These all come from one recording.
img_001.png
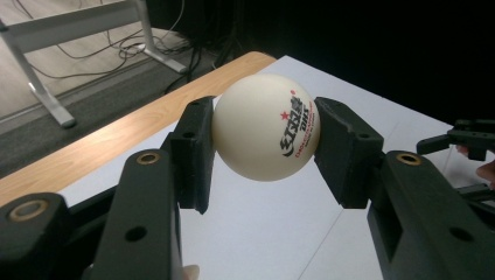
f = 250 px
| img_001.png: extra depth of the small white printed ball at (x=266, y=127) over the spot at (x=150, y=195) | 0.03 meters |
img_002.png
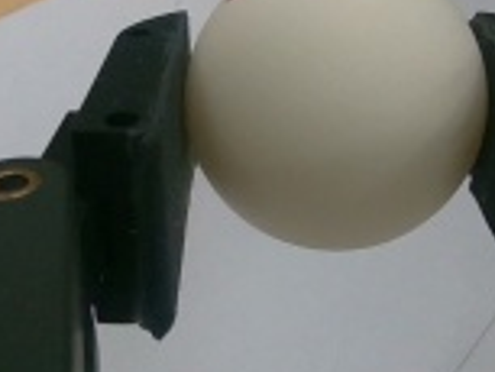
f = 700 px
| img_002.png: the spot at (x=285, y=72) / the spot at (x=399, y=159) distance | 0.02 meters |
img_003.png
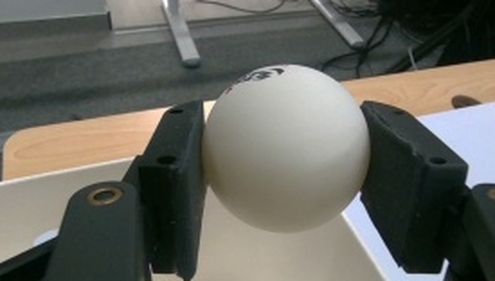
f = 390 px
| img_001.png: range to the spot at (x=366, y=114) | 0.50 meters |
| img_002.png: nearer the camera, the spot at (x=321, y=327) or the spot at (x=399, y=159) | the spot at (x=399, y=159) |
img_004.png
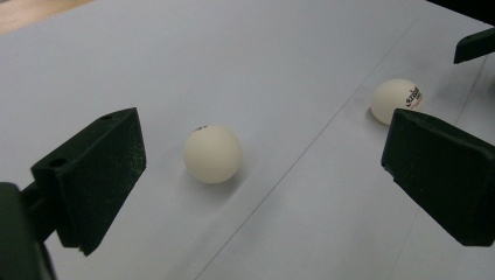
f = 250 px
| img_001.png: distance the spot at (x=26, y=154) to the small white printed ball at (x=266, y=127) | 1.59 meters |
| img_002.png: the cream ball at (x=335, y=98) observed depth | 0.09 meters |
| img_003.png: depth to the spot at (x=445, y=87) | 0.55 meters |
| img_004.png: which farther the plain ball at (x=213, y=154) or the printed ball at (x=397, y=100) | the printed ball |
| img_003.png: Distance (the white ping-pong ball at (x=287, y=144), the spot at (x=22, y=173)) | 0.35 meters |
